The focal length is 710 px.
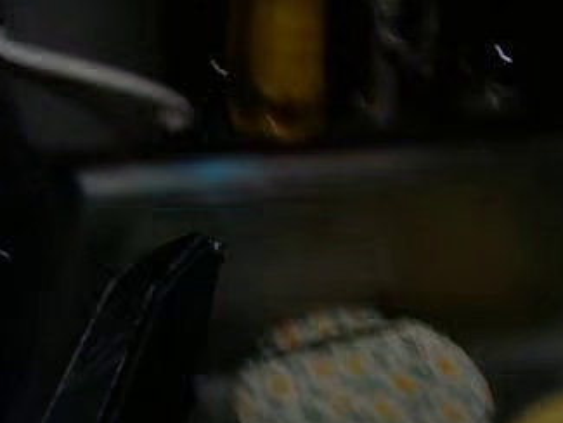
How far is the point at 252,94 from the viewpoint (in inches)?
23.66

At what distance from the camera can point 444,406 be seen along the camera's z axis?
1.739 ft

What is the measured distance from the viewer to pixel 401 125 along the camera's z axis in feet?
2.064

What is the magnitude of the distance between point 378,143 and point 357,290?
13.1cm

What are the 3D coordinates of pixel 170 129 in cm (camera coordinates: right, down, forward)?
(-8.7, -6.7, 57.7)

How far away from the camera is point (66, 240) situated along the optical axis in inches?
18.01

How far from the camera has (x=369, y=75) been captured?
626 millimetres

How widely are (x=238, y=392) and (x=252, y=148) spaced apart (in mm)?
194

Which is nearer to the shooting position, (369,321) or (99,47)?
(99,47)

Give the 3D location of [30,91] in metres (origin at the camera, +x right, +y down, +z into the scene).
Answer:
(-0.182, -0.089, 0.537)

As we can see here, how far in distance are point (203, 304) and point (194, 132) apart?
503 millimetres

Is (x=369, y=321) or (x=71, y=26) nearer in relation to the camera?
(x=71, y=26)

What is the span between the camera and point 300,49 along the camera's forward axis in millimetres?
576

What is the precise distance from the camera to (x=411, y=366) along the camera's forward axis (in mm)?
571

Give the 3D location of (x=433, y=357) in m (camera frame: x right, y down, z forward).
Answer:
(0.127, 0.122, 0.578)

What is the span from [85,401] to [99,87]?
0.474m

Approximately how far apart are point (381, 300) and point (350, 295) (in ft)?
0.098

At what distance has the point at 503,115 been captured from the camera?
0.641m

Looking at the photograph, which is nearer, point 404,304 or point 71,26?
point 71,26

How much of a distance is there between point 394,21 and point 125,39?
227 mm

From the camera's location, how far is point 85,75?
508 mm
